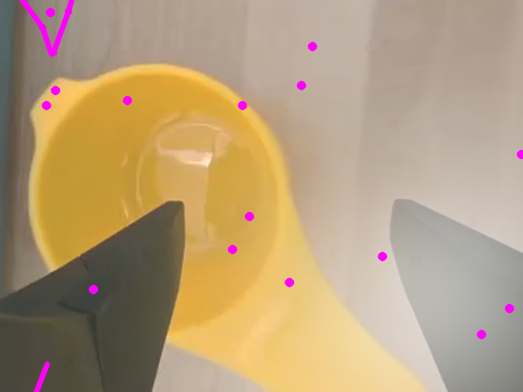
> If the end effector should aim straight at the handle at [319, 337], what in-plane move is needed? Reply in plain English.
Jog 0.8 cm to the right and 3.6 cm down.
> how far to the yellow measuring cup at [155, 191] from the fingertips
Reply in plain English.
Around 7.6 cm to the yellow measuring cup at [155, 191].
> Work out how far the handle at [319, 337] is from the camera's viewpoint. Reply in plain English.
Estimated at 12.4 cm.
